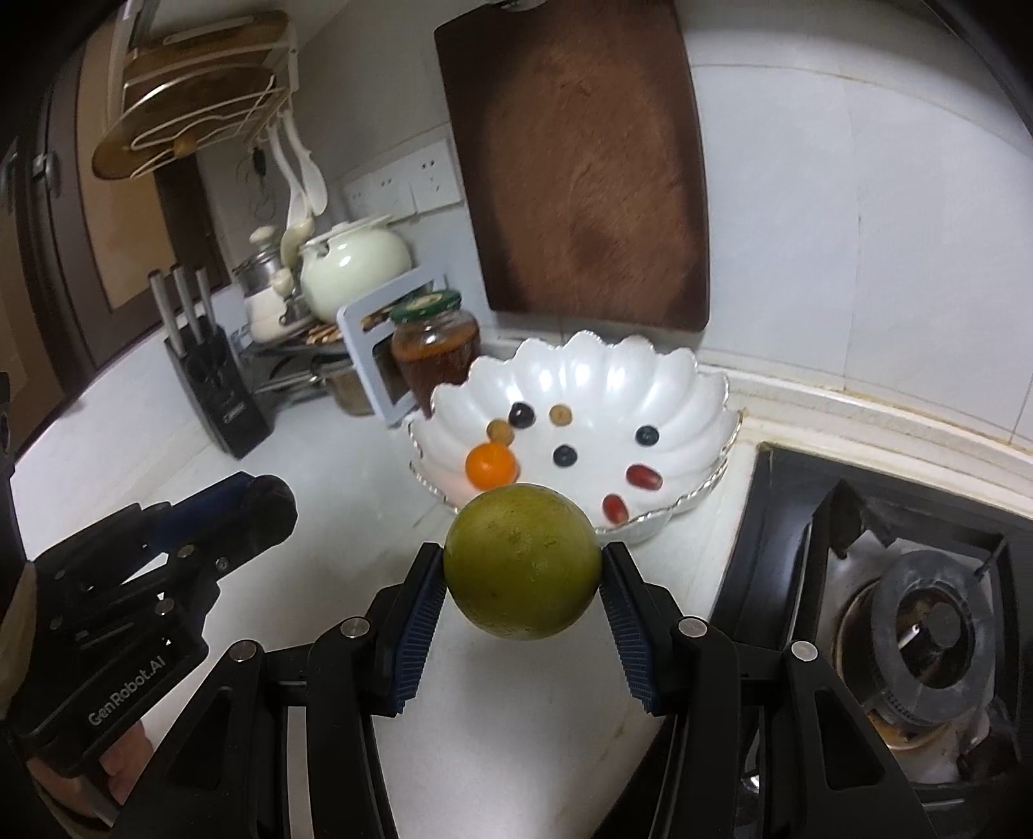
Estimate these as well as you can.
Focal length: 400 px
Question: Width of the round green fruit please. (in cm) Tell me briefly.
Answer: 4 centimeters

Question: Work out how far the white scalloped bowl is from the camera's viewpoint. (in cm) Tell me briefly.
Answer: Looks like 37 centimeters.

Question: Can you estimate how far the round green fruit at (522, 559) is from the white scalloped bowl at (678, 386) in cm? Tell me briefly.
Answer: About 33 centimeters, straight-line.

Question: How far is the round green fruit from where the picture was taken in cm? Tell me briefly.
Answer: Close to 10 centimeters.

